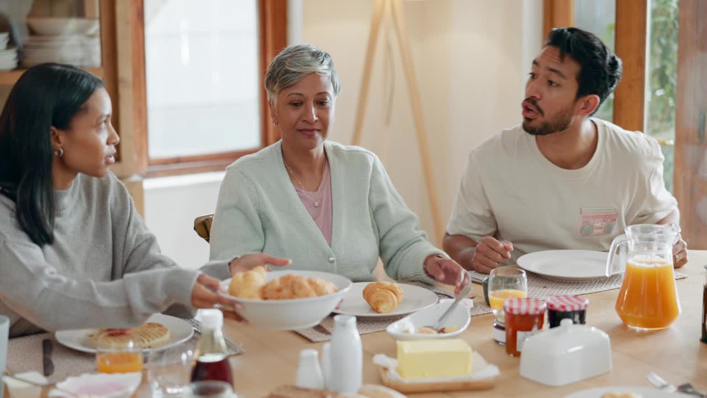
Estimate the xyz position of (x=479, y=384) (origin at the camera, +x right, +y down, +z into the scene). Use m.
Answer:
(0.21, 0.31, 1.33)

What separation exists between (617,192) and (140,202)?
69.5 inches

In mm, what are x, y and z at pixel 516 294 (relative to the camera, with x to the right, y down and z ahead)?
(342, 201, 1696)

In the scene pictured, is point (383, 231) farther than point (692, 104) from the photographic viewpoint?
No

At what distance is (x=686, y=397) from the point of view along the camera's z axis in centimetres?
125

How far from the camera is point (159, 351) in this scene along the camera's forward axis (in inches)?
48.9

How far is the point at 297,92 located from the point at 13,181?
75cm

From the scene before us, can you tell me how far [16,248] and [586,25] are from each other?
2.57 metres

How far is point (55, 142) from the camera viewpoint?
1629 mm

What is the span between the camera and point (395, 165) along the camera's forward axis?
4066 mm

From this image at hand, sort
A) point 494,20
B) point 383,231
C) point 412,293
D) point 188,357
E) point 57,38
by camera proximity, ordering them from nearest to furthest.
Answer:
point 188,357, point 412,293, point 383,231, point 57,38, point 494,20

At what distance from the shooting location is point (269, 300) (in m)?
1.37

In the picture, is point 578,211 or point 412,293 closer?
point 412,293

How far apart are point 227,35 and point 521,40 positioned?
1394 mm

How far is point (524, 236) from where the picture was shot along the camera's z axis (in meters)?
2.39

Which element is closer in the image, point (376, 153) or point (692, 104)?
point (692, 104)

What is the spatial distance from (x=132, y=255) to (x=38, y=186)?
1.03ft

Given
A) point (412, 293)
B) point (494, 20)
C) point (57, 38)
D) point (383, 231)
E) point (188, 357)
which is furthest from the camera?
point (494, 20)

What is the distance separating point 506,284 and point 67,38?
1.92 m

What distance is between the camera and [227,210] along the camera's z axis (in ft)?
6.69

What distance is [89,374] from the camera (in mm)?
1280

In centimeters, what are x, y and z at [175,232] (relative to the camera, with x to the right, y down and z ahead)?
(-81, 15, 368)

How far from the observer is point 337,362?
4.10 feet
